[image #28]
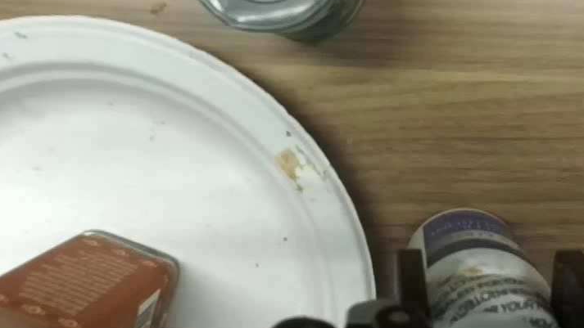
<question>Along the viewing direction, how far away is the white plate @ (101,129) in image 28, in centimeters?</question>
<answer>24.9 cm</answer>
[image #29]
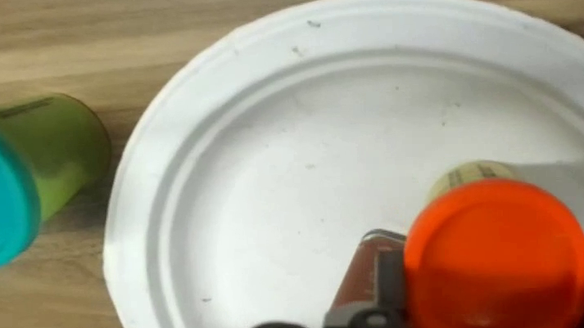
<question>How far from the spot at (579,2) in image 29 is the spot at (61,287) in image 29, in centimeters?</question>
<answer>23.5 cm</answer>
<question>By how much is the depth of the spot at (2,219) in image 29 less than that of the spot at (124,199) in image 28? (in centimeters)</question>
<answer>5.3 cm</answer>
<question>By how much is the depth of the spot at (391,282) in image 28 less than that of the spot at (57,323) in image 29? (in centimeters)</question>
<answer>4.6 cm</answer>
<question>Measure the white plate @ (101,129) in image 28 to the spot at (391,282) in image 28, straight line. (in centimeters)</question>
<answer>12.9 cm</answer>
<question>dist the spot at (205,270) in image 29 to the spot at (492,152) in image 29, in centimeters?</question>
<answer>12.2 cm</answer>
